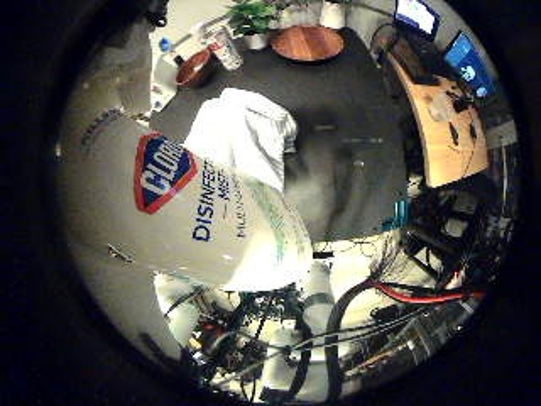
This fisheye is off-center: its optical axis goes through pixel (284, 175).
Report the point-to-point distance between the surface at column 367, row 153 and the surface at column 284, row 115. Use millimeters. ~246 mm.
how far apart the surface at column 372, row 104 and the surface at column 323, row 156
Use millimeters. ~241 mm.
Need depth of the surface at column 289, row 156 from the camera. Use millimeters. ~345 mm.
